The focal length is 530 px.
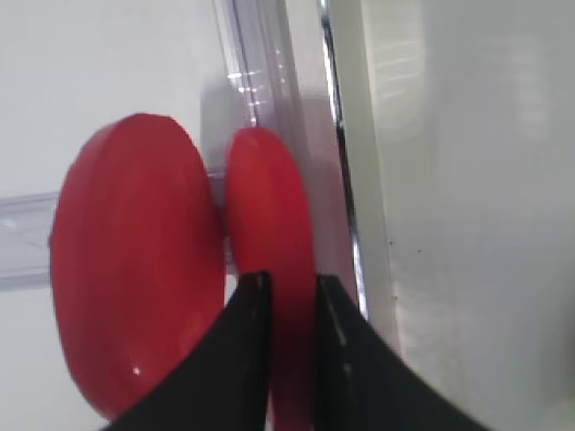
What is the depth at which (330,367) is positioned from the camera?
3.42 inches

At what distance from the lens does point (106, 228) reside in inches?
4.33

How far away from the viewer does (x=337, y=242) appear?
0.587 feet

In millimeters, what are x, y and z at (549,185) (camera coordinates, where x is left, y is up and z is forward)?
(-80, 9, 165)

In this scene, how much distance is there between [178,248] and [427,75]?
0.089 m

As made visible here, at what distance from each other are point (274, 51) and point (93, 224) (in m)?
0.083

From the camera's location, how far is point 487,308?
18.3cm

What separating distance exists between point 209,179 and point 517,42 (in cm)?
10.3

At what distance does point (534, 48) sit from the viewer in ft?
0.499

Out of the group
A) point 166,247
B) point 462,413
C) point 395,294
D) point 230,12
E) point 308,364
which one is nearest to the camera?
point 462,413

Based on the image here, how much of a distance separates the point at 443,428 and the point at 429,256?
4.63 inches

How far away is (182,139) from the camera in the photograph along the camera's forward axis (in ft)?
0.500

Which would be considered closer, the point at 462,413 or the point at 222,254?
the point at 462,413

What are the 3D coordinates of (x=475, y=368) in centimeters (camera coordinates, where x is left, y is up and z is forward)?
(-6.5, -5.3, 19.1)

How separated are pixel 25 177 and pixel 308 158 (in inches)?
4.08

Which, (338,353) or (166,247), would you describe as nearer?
(338,353)

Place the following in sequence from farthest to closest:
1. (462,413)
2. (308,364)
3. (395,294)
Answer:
1. (395,294)
2. (308,364)
3. (462,413)

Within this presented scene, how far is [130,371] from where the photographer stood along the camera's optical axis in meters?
0.114

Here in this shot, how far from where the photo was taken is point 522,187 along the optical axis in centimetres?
16.7

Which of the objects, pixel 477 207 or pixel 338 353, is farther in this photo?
pixel 477 207

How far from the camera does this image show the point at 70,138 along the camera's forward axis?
0.185m

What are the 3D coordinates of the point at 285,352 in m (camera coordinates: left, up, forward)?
(0.000, -0.026, 0.105)

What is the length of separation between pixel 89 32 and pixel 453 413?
158mm
